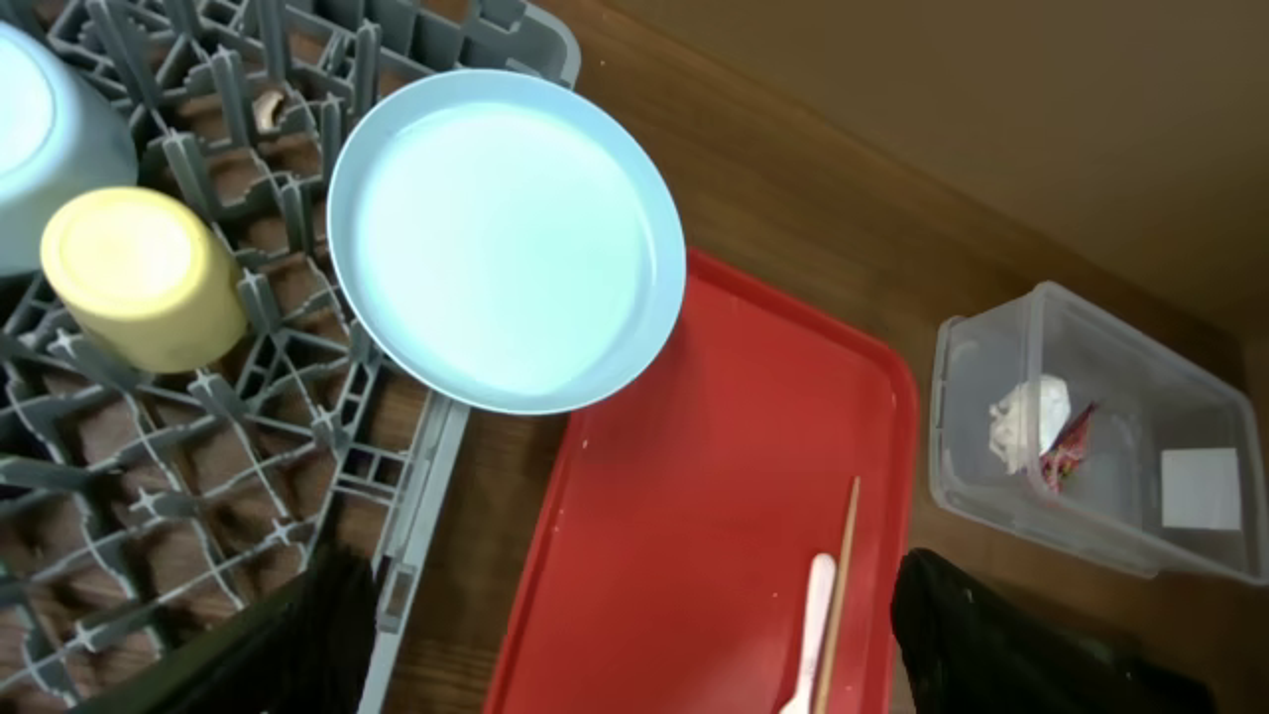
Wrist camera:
If the yellow cup were knocked straight sideways toward the farther of the photo's left and right edges, which edge would it head for, left or right?

right

For a grab at the centre of this view, which way should the robot correct to get the yellow cup, left or right?

left

If you covered the half of the photo that does show the part of the pale bowl located at (40, 137), which half would stay visible, left or right?

right

Pushing the pale bowl located at (40, 137) leftward: does that bring it nearer the image centre?

no

